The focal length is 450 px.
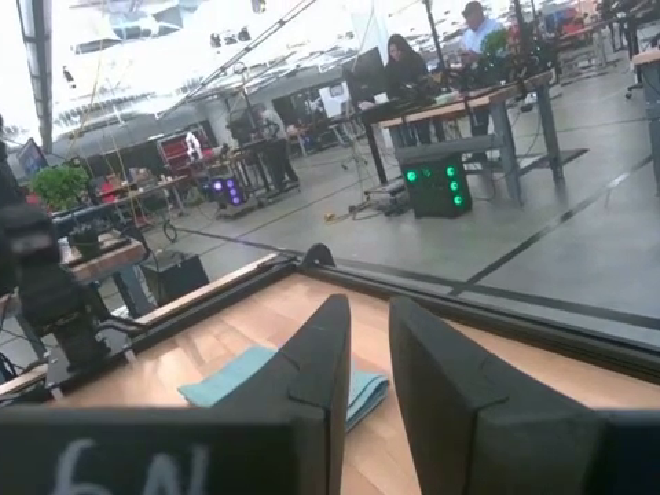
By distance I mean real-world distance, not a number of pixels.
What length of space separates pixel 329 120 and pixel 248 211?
1447 mm

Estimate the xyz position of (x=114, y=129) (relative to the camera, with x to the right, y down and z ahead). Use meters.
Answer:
(-2.301, -1.257, 4.726)

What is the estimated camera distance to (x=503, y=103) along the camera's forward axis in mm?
3205

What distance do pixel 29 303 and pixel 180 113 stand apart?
4738 millimetres

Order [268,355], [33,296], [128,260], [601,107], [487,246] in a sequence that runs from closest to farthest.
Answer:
[268,355]
[33,296]
[128,260]
[487,246]
[601,107]

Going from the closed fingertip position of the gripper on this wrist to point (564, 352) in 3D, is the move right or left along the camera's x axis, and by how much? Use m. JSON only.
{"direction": "right", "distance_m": 0.186}

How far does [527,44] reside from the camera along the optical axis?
3.465 meters

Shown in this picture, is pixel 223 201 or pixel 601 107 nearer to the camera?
pixel 601 107

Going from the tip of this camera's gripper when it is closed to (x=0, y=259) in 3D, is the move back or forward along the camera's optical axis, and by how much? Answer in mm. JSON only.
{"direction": "forward", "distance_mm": 225}

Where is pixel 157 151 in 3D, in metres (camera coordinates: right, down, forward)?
(-1.911, -1.057, 4.905)

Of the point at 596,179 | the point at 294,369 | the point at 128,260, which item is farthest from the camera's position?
the point at 596,179

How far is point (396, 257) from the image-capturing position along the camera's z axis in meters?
3.167

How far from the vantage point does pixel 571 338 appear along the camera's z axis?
36.8 cm

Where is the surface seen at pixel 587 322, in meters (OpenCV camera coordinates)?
(1.042, 0.303, 1.786)

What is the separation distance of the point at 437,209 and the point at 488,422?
12.026ft

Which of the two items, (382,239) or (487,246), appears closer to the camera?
(487,246)

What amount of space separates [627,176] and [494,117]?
1.022 meters

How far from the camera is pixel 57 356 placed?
728 millimetres

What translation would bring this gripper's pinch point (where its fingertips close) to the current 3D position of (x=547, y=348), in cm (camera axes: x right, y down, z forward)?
(17.9, 7.0, 27.5)

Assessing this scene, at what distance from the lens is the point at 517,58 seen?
343.4cm

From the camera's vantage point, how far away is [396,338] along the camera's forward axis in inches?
3.76

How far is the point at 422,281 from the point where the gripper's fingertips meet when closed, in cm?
262.0

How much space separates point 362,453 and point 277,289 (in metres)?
0.455

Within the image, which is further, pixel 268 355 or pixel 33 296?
pixel 33 296

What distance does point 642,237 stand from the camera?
2287mm

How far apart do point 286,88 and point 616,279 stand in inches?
158.15

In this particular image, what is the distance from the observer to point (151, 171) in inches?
193.49
